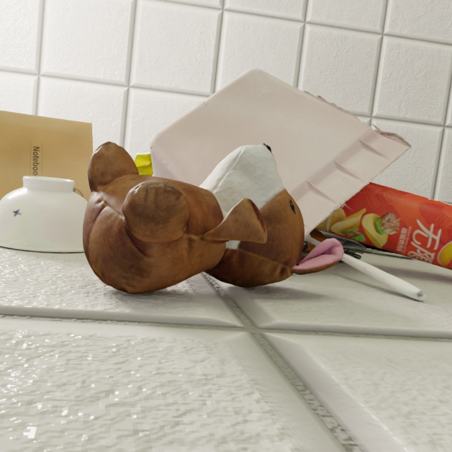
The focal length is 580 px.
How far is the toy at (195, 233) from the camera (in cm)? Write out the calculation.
Opposite edges: (90, 188), (342, 258)
True span: about 20.1 cm
Span in the image = sqrt((342 - 90)^2 + (258 - 188)^2) = 262 px
Distance = focal length * true span / span in the image = 580 * 20.1 / 262 = 44.5 cm
